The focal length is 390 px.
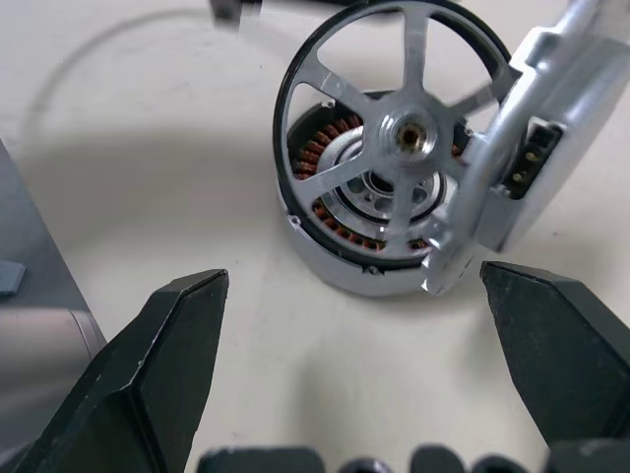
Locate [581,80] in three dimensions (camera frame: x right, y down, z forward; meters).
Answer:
(0.065, -0.037, 0.092)

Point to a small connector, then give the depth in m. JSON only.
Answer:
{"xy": [533, 157], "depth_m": 0.096}

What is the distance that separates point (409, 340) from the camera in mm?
164

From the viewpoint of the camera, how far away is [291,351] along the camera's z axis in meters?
0.163

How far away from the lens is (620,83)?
0.300 feet

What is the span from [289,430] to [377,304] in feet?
0.205

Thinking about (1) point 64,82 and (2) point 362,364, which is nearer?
(2) point 362,364

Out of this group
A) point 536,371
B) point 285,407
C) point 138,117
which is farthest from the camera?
point 138,117

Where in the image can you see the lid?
[407, 133]

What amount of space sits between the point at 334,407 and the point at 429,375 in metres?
0.041

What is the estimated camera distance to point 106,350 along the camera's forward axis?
0.209 ft

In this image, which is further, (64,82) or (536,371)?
(64,82)

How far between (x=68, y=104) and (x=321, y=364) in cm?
21.4

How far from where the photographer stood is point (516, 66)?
94 millimetres

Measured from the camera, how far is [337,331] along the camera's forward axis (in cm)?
16.8

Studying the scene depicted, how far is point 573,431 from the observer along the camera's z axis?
6.8 centimetres

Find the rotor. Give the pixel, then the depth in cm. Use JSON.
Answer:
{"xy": [341, 225], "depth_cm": 16.1}

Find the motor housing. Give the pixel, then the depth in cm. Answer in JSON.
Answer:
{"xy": [335, 271], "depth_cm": 16.7}

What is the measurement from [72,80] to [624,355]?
295 mm

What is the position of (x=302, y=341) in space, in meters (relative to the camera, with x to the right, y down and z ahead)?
(-0.003, 0.045, 0.165)

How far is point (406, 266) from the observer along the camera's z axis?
0.509ft
